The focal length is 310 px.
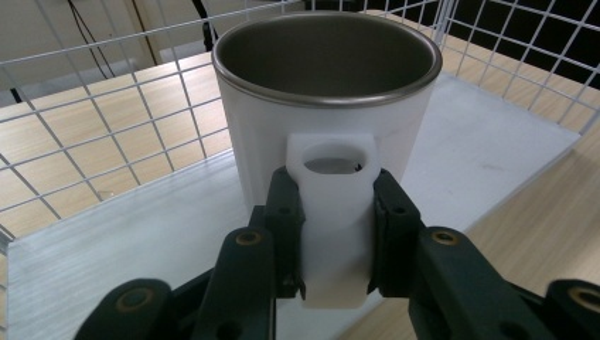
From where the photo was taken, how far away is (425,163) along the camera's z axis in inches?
9.09

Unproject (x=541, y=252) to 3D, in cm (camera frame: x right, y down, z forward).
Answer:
(15.3, 5.2, 19.4)

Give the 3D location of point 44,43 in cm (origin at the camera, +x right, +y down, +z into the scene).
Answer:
(-107.7, -53.5, 128.4)

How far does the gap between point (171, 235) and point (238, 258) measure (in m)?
0.14

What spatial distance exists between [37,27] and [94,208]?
1524mm

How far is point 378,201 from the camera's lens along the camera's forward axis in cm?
8.2

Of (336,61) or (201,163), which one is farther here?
(201,163)

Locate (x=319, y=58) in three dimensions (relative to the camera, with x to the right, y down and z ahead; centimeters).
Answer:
(1.1, -6.7, 18.6)

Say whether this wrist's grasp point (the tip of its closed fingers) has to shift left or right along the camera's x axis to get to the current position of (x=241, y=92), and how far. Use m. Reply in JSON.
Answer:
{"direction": "left", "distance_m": 0.028}

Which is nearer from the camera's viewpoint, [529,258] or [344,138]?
[344,138]

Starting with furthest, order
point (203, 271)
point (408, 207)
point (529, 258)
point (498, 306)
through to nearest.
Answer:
point (529, 258)
point (203, 271)
point (408, 207)
point (498, 306)

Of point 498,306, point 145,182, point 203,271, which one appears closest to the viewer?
point 498,306

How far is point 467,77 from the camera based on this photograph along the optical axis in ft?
1.16

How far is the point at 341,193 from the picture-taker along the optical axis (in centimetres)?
8.4

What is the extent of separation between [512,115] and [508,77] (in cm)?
10.9

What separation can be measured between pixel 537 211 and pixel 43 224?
0.35 m

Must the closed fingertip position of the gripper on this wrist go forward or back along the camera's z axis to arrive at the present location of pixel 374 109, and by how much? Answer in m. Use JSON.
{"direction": "back", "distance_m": 0.019}

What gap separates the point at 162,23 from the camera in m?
1.42

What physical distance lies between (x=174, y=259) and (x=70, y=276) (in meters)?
0.06

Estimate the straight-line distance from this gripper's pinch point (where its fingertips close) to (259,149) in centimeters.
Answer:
3.1

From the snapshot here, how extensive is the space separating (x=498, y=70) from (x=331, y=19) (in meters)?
0.29

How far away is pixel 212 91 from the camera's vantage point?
339 mm

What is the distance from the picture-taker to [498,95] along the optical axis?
11.83 inches

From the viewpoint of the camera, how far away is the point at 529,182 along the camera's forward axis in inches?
9.07

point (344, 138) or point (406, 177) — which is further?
point (406, 177)

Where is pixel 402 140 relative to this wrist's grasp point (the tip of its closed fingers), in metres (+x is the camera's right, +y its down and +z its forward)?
(0.031, -0.019, 0.008)

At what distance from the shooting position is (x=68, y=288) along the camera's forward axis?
0.539 ft
